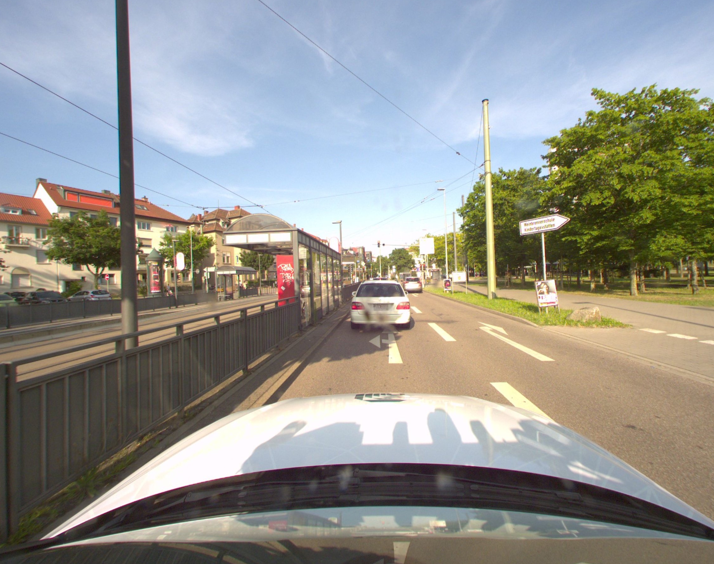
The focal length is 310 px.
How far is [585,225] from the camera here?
15.1 meters

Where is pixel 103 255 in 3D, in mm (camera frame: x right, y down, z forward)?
(-30429, -3179, 39033)

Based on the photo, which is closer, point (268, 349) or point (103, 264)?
point (268, 349)

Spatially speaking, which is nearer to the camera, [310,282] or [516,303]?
[310,282]

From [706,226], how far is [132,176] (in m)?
21.7

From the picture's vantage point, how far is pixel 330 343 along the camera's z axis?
7.26 metres

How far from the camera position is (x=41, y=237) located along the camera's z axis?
43.0 m

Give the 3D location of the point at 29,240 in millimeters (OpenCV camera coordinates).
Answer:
(-41512, -5169, 41754)

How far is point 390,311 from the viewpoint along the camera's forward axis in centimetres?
822

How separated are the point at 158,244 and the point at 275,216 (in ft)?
189

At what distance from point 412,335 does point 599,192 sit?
1208 centimetres

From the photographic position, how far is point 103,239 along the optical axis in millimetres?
38211

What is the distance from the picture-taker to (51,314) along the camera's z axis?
1375 cm

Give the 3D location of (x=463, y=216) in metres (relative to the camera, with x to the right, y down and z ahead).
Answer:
(11.43, -6.88, 31.88)

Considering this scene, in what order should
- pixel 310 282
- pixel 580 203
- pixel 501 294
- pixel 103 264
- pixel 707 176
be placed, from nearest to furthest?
pixel 310 282 → pixel 707 176 → pixel 580 203 → pixel 501 294 → pixel 103 264

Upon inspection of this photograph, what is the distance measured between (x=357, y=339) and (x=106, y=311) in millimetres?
15220

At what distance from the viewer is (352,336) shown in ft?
26.8

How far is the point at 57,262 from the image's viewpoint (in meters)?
43.9

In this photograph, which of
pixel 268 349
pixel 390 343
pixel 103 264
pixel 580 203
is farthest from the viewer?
pixel 103 264

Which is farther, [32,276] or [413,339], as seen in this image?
[32,276]

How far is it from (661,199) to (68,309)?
27799mm

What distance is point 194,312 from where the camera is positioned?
18.3 meters

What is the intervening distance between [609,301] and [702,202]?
4637 millimetres
